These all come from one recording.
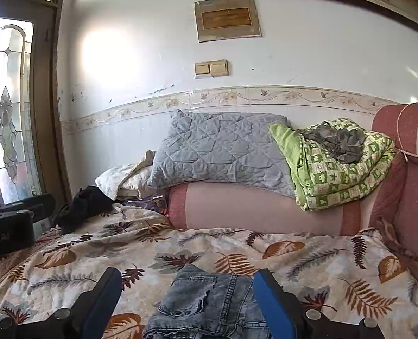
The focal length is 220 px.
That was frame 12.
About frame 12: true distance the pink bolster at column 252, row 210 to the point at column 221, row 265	28.1 cm.
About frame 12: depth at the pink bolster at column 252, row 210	78.7 cm.
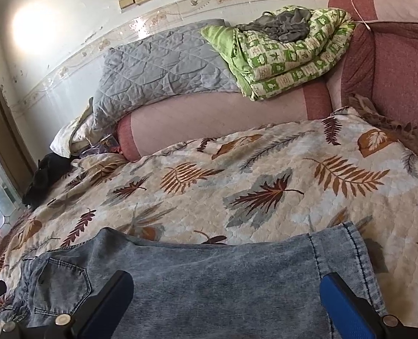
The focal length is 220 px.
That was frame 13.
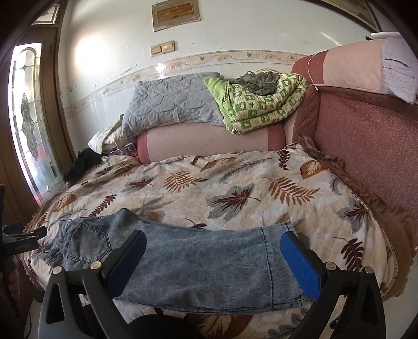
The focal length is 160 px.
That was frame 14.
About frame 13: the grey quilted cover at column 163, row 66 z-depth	72.5 cm.
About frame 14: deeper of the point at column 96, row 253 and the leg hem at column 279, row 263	The point at column 96, row 253.
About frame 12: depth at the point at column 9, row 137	84.7 cm.
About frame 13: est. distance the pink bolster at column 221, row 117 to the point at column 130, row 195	38.7 cm.
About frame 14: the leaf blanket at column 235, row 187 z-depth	49.1 cm.
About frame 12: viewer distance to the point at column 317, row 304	37.5 cm.
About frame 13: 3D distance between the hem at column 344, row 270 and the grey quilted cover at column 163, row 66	77.9 cm.
